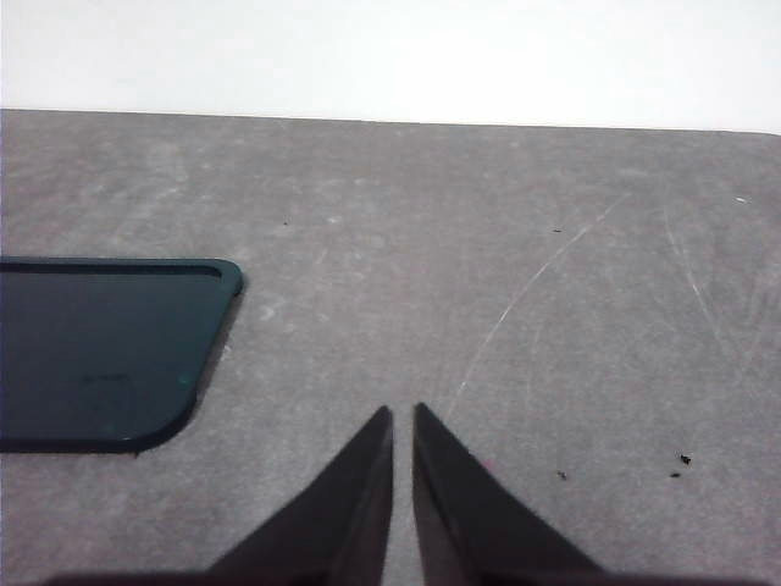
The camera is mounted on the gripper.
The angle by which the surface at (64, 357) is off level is 1 degree.
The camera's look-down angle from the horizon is 34 degrees.
